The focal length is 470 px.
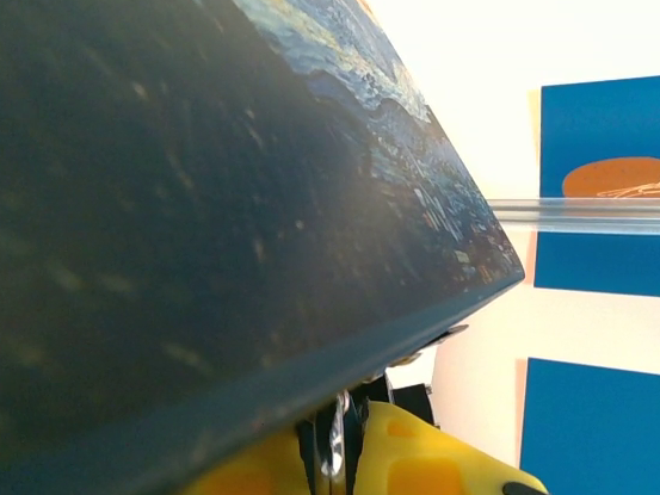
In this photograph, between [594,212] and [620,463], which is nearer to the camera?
[620,463]

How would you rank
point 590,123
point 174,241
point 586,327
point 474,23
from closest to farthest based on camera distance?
point 174,241, point 474,23, point 590,123, point 586,327

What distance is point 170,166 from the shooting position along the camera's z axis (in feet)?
0.165

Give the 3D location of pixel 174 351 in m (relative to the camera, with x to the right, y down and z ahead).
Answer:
(-0.014, 0.009, 0.042)

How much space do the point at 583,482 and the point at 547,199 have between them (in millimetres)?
412

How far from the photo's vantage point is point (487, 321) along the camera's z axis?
732 millimetres

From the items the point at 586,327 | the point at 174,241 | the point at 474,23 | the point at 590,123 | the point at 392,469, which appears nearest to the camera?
the point at 174,241

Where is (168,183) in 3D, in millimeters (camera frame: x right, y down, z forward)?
(-17, -7, 49)

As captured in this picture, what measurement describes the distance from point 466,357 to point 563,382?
5.43 inches

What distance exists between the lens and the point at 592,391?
25.26 inches

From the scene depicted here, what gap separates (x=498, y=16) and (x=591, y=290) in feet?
1.430

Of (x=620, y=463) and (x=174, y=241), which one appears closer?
(x=174, y=241)

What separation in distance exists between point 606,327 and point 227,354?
2.480ft

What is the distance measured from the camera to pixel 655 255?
69.0 centimetres

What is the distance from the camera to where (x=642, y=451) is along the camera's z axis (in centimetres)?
59.3

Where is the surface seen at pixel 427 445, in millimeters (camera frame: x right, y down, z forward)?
(16, 32, 74)

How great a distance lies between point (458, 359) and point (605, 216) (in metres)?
0.317

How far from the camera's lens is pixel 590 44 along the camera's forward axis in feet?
1.581

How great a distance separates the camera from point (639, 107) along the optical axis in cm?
54.5

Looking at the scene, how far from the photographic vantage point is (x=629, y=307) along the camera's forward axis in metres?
0.673

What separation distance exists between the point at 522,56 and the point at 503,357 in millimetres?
420

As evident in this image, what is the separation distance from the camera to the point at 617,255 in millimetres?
710

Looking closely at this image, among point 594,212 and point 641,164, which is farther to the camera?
point 594,212
